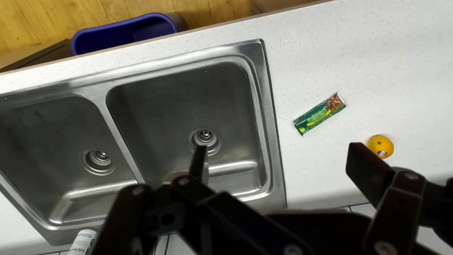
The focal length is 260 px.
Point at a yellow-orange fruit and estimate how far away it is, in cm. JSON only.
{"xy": [381, 146], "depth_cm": 68.8}
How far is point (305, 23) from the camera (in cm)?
54.5
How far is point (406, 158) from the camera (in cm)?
73.7
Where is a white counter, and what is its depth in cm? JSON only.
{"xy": [319, 63], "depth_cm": 59.1}
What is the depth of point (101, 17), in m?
1.119
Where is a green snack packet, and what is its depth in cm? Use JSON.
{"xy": [320, 114], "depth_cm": 65.8}
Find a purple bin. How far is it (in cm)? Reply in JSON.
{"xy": [113, 37], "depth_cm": 91.3}
